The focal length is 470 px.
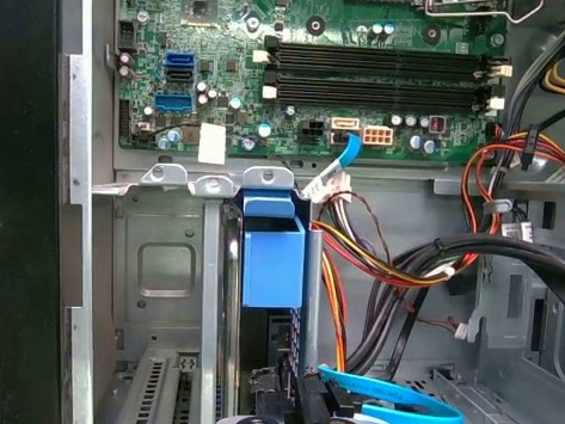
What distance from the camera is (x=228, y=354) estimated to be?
168 mm

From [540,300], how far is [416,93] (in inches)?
6.74

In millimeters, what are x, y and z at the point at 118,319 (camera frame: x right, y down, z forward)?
(-109, 72, 308)

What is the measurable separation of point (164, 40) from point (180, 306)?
17.2 cm

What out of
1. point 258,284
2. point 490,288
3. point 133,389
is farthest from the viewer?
point 490,288

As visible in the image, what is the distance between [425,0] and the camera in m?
0.307

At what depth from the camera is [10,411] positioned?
136 mm

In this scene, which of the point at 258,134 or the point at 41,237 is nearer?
the point at 41,237

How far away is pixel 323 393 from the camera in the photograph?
13.9cm

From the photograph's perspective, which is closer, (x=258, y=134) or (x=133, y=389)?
(x=133, y=389)

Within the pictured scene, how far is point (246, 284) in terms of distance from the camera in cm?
16.1

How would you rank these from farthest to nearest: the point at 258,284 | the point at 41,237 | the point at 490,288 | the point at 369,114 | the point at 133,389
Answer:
1. the point at 369,114
2. the point at 490,288
3. the point at 133,389
4. the point at 258,284
5. the point at 41,237

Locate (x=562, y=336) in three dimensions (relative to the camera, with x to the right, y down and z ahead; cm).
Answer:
(18.6, 8.3, 32.3)

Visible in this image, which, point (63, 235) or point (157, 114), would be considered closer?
point (63, 235)

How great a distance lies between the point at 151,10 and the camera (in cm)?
28.5

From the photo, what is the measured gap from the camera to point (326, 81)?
11.79 inches

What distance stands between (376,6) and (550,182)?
0.152 meters

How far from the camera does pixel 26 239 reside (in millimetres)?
133

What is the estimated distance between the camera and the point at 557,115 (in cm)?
33.8

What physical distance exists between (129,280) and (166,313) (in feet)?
0.110

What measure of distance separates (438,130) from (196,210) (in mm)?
166

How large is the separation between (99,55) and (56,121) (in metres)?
0.123

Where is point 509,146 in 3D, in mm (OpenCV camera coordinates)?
(136, -39, 292)
